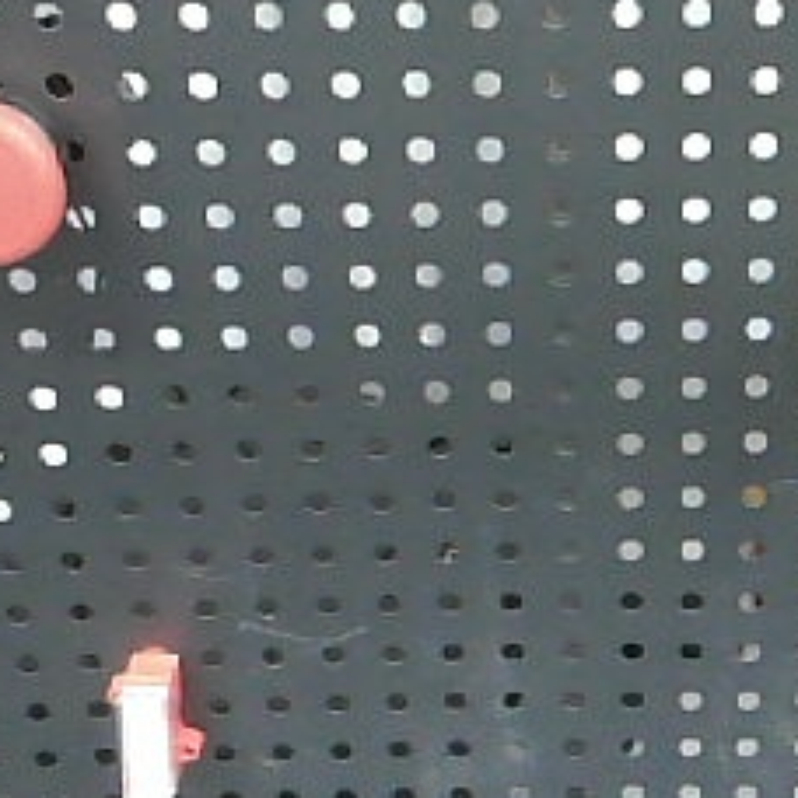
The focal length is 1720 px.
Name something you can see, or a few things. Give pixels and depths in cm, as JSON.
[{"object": "black perforated pegboard", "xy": [337, 344], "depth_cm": 41.6}]
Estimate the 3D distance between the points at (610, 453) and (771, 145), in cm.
9.0
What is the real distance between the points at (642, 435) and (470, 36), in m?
0.109
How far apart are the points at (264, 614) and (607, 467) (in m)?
0.099
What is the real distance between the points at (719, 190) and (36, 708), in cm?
23.2
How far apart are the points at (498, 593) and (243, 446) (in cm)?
7.7
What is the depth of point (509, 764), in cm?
47.5
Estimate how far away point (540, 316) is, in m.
0.416
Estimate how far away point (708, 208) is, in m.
0.405
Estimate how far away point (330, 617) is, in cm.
45.2
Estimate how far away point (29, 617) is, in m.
0.450
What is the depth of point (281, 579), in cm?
44.7
